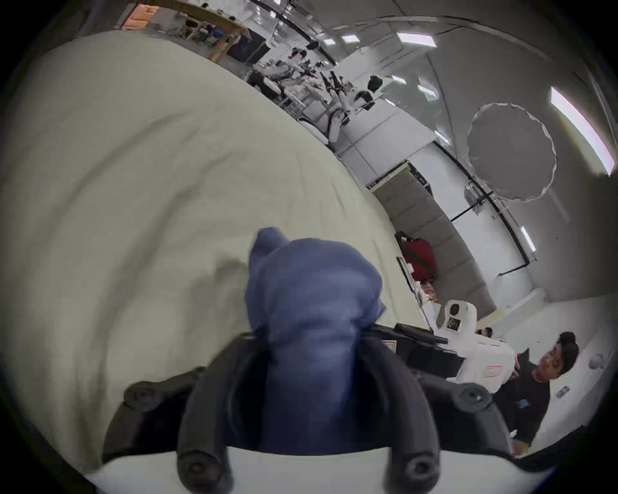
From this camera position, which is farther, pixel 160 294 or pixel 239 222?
pixel 239 222

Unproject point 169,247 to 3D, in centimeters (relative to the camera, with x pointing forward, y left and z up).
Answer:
(9.3, 8.8, 0.0)

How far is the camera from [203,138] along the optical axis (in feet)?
0.561

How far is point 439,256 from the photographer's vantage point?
86.3 cm

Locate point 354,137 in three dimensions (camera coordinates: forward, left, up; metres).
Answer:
(3.086, -0.884, 2.141)

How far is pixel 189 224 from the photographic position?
0.113 metres

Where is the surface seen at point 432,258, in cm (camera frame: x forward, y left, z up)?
(82.5, -65.1, -6.0)

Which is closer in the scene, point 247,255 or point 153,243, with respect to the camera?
point 153,243

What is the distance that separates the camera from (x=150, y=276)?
0.076 m

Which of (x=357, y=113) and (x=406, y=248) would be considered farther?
(x=357, y=113)

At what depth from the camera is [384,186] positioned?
49.81 inches

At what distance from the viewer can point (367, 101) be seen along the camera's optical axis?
1761 mm

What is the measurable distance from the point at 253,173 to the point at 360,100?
96.56 inches

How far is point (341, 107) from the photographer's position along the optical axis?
188.8cm

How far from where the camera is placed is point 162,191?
0.104 meters

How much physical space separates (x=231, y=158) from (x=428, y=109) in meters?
9.888

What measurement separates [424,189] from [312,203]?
43.41 inches

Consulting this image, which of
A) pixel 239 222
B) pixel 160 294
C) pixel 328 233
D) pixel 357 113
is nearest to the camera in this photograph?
pixel 160 294

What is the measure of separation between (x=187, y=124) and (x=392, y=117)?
3693 millimetres

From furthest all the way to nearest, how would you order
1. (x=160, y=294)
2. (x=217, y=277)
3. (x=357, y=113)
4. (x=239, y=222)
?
(x=357, y=113) > (x=239, y=222) > (x=217, y=277) > (x=160, y=294)

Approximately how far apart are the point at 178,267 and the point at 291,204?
0.178 metres

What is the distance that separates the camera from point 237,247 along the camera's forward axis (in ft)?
0.456

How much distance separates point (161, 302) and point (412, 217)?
1.238 m
